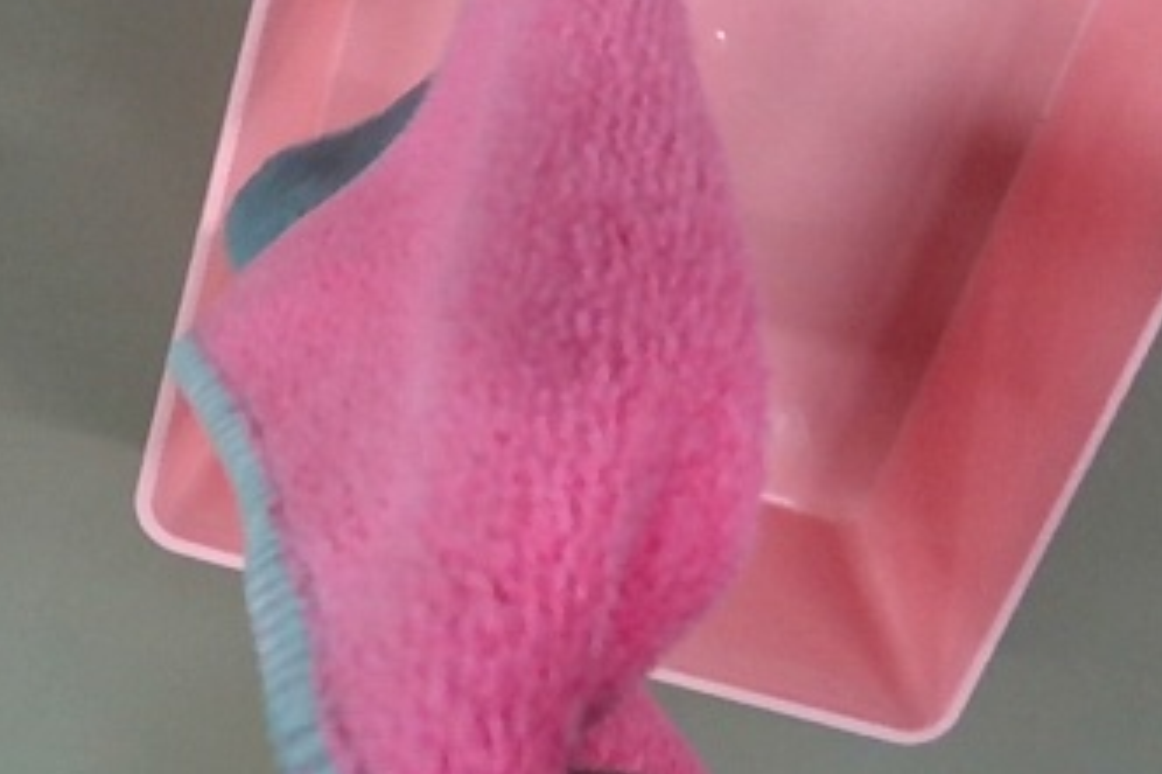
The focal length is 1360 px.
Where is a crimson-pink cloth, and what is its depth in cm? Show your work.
Location: (474, 390)
Edges: (220, 444), (759, 337)
Span in pixels = sqrt((759 - 220)**2 + (444 - 337)**2) = 550 px
Physical span ~ 6.0 cm
Depth = focal length * physical span / span in pixels = 1360 * 6.0 / 550 = 14.8 cm
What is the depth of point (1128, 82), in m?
0.390
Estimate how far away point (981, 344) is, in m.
0.433
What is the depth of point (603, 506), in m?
0.136
